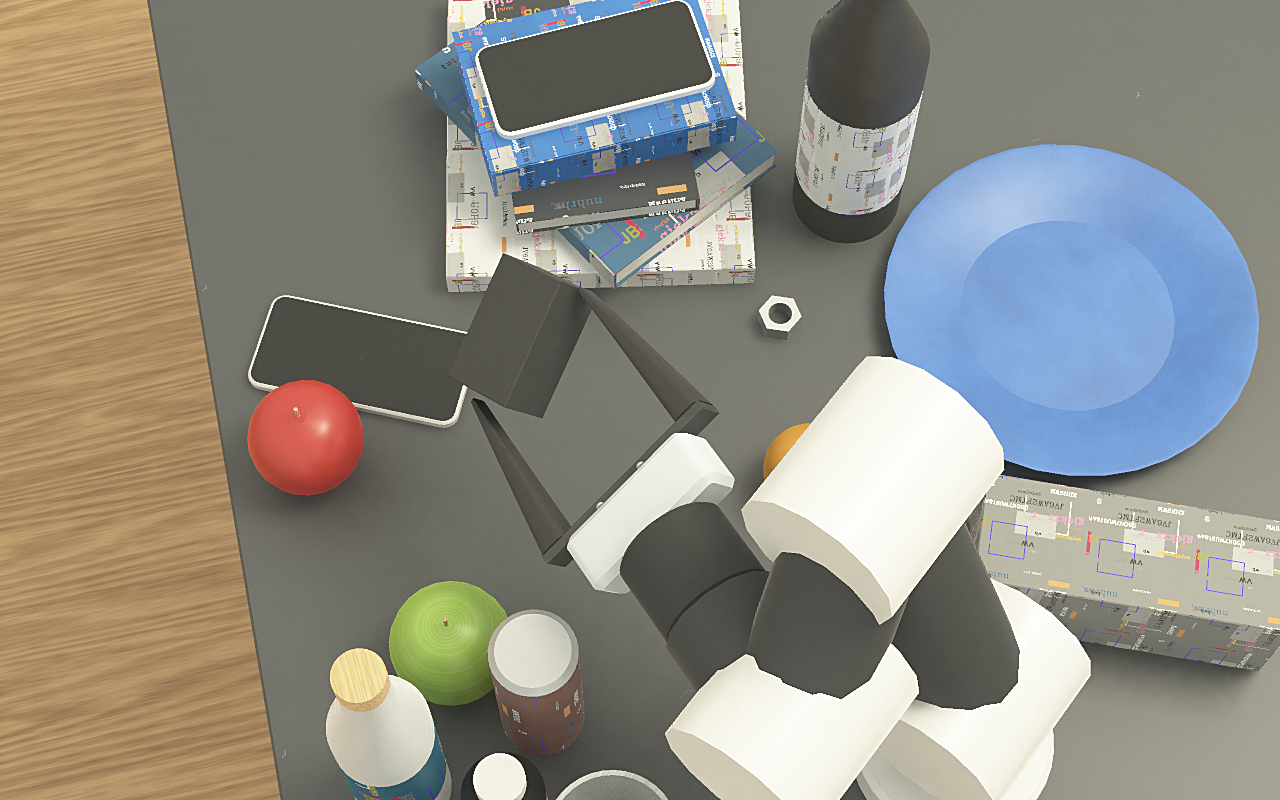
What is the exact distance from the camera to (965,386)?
56.60 inches

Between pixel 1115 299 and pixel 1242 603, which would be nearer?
pixel 1242 603

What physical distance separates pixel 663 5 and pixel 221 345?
0.38m

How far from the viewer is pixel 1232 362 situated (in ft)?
4.72

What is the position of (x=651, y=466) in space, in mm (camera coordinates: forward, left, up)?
(1190, -6, -37)

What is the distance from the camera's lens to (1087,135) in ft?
5.03

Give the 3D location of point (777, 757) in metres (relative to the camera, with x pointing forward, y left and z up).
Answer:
(1.081, -0.070, -0.182)

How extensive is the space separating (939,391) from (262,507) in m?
0.54

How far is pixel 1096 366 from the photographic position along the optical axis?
1.45 m

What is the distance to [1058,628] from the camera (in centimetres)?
120.5

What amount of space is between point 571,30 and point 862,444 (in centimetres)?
50.9

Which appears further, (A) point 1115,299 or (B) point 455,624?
(A) point 1115,299

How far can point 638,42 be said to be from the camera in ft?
4.76

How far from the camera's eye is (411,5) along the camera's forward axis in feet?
5.19

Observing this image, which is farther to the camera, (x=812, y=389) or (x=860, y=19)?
(x=812, y=389)

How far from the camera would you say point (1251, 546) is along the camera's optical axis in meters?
1.32

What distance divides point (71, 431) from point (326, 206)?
726 mm
